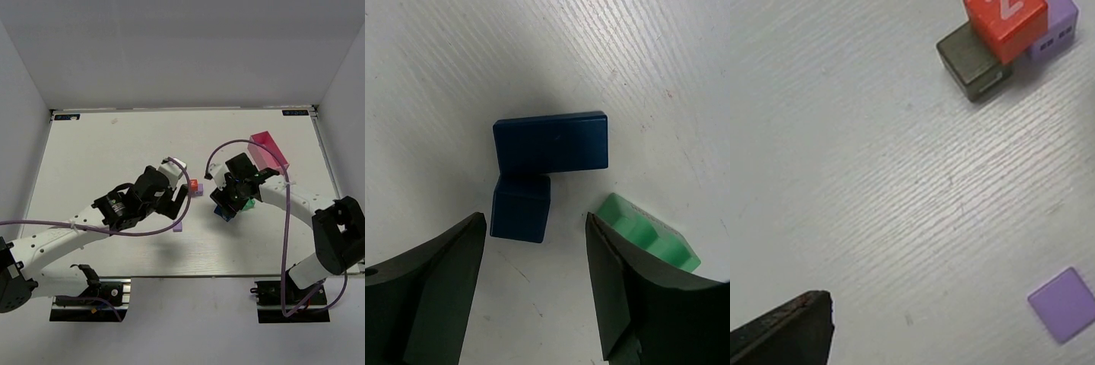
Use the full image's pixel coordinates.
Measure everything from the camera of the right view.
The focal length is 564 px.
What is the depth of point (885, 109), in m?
0.325
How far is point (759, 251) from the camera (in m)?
0.327
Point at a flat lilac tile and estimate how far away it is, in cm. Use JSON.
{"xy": [1063, 305], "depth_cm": 31.1}
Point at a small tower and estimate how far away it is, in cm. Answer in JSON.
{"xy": [1005, 16], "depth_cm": 26.3}
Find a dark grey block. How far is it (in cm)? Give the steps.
Pixel: (969, 63)
Endpoints: (952, 31), (993, 88)
Apparent size = sqrt((993 - 952)^2 + (88 - 31)^2) = 70 px
Actual size: about 3.7 cm
Depth = focal length * actual size / apparent size = 564 * 3.7 / 70 = 29.8 cm
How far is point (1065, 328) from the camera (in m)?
0.310
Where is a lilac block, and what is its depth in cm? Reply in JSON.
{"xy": [1057, 1], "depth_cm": 29.0}
